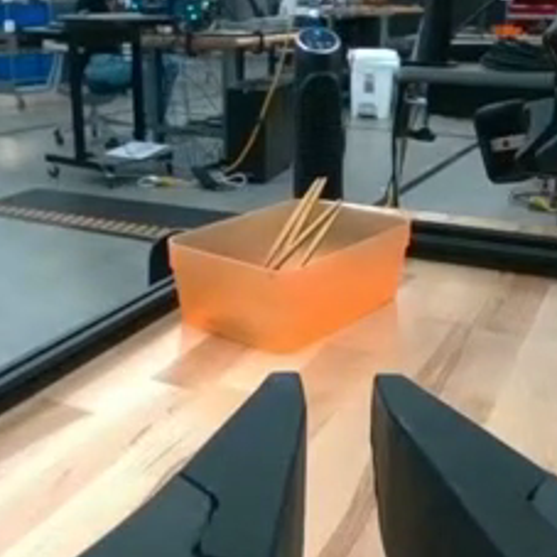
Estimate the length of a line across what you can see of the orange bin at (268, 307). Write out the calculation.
Real size ≈ 19.7 cm
Opposite edges: (182, 307), (408, 242)
Size in pixels = √((408 − 182)² + (307 − 242)²) = 235 px
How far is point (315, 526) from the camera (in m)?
0.390
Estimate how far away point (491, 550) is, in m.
0.064
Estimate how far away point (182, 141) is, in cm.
517.8
